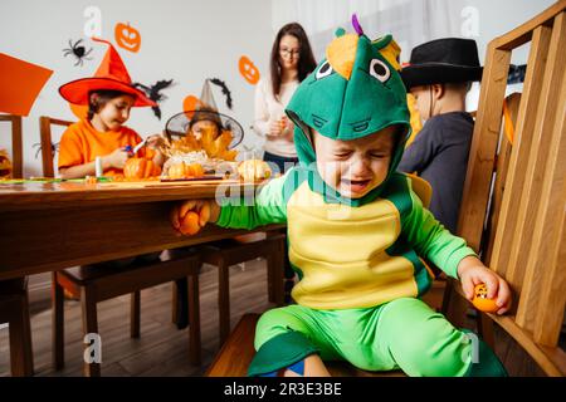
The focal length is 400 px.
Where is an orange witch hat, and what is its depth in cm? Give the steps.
Position in the image: (105, 81)
Edge pixels: (59, 88), (131, 79)
Span in pixels = sqrt((131 - 59)**2 + (88 - 79)**2) = 73 px
Actual span ~ 30.7 cm
Depth = focal length * actual span / span in pixels = 400 * 30.7 / 73 = 168.2 cm
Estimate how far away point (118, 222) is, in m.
0.810
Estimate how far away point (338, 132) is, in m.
0.765
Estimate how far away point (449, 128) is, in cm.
130.2
